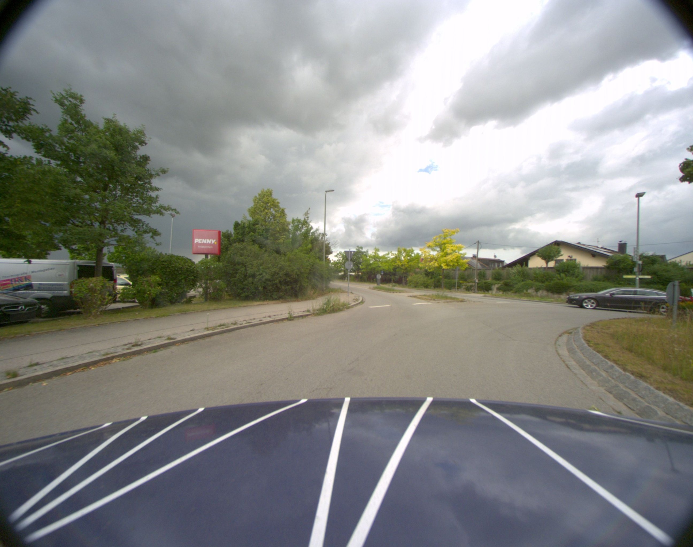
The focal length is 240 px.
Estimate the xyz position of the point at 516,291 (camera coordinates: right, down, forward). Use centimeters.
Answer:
(1789, 163, 2585)

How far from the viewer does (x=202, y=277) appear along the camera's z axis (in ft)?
44.3

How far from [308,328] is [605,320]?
1326cm

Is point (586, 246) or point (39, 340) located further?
point (586, 246)

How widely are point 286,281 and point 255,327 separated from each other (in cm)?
540

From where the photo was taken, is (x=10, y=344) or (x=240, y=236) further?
(x=240, y=236)

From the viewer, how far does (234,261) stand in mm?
12057

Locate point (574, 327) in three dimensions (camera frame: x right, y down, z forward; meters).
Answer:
(8.29, 1.89, 8.88)

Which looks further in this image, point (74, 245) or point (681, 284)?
point (681, 284)

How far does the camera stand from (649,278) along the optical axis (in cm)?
1913

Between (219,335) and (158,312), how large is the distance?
460cm

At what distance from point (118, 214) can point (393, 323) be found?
9826 millimetres

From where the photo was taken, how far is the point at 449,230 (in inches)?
1115

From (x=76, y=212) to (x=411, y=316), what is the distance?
12058 mm

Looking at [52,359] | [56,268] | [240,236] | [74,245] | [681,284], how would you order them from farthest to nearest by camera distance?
1. [681,284]
2. [240,236]
3. [56,268]
4. [74,245]
5. [52,359]

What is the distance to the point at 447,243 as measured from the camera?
89.5 feet

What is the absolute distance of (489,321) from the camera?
10086 mm

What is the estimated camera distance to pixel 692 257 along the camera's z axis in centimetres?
4777

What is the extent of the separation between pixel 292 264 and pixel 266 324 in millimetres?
5684

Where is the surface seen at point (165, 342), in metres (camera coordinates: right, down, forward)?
(-4.27, 1.54, 5.69)

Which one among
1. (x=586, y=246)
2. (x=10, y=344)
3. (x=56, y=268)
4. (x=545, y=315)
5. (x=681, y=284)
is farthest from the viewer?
(x=586, y=246)

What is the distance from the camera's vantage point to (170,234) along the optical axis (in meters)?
18.7

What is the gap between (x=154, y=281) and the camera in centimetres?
868
